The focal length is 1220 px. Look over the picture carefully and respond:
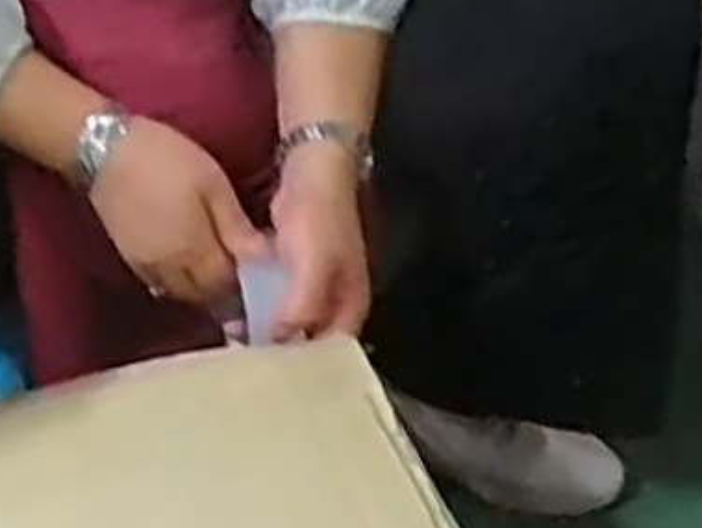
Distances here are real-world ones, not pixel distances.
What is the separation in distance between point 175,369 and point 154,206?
105 mm

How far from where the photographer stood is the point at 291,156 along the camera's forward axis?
76.0 cm

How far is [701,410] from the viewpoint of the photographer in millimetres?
945

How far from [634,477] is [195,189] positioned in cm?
44.0

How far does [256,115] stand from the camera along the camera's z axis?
2.767 ft

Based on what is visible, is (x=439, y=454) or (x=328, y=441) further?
(x=439, y=454)

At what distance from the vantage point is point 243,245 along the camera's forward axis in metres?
0.731

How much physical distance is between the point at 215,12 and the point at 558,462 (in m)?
0.419

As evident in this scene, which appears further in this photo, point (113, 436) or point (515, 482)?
point (515, 482)

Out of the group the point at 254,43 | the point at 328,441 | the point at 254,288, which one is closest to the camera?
the point at 328,441

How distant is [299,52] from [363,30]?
43 millimetres

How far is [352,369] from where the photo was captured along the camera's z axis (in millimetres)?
669

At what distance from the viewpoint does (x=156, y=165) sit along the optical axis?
71.7 centimetres

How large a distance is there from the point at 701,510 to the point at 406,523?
426 mm

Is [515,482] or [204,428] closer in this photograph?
[204,428]

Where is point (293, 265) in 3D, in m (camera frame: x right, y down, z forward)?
(-0.034, 0.001, 0.716)

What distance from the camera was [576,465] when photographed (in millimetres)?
929

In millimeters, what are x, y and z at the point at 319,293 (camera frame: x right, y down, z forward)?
(-19, 18, 715)

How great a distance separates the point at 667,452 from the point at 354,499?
0.422m

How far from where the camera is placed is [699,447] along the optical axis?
943 millimetres

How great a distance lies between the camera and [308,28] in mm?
774

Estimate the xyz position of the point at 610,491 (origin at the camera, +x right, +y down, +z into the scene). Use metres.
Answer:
(0.199, 0.175, 0.929)

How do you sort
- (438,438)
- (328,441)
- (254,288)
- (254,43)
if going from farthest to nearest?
(438,438), (254,43), (254,288), (328,441)
